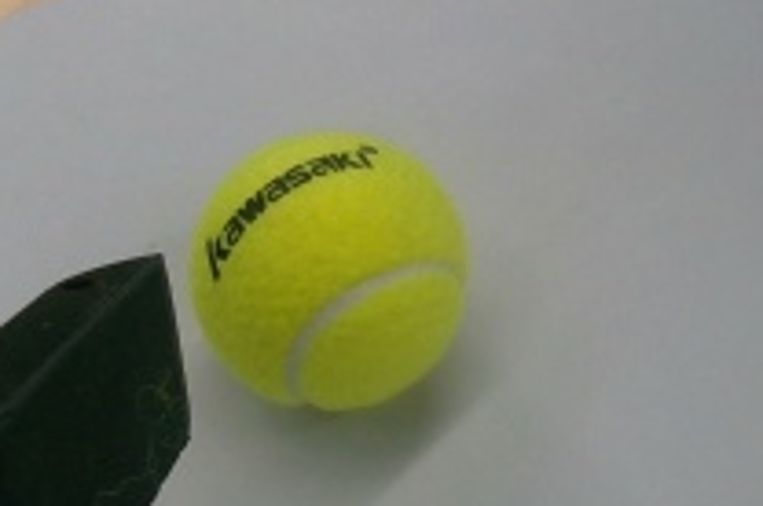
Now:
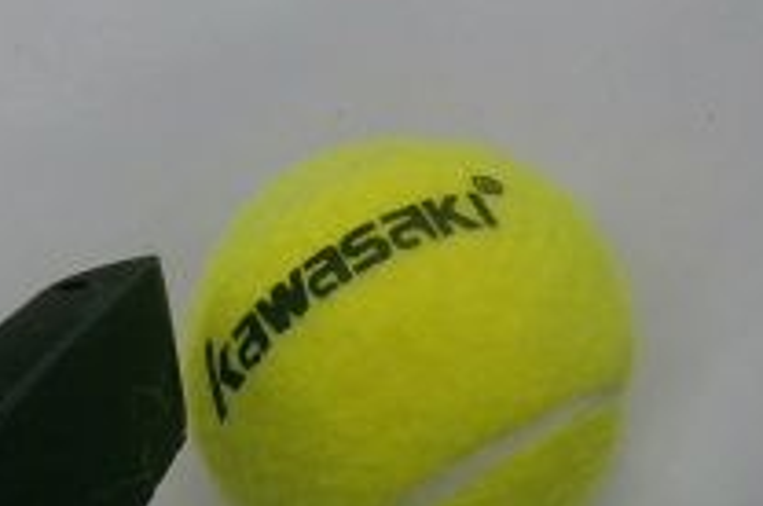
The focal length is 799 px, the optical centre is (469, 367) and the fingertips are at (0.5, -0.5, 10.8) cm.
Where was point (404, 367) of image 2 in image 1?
[318, 234]
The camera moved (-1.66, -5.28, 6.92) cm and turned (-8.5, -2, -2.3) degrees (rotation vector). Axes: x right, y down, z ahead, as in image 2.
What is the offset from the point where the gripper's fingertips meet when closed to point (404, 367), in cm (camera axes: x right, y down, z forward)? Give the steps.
In image 1: (318, 234)
Lens distortion: small
Without the rotation = (318, 234) rotated by (8.5, 2, 2.3) degrees = (350, 104)
Parallax in y = 104 - 367 = -263 px
Pixels from centre = 104 - 367 = -263 px
Depth = (focal length * move down - pixels from centre * move ahead) / parallax = (799 * (-5.28) - (-263) * 6.92) / (-263) = (-4218.72 - (-1819.96)) / (-263) = -2398.76 / (-263) = 9.1 cm
Right of the camera = (x - centre x) * depth / focal length = (404 - 469) * 9.1 / 799 = -0.7 cm
Down from the camera = (y - centre y) * depth / focal length = (367 - 367) * 9.1 / 799 = 0.0 cm
Offset = (right, down, depth) - fingertips = (-0.7, 0.0, 9.1) - (0.5, -0.5, 10.8) = (-1.2, 0.5, -1.7) cm
Between the fingers? yes
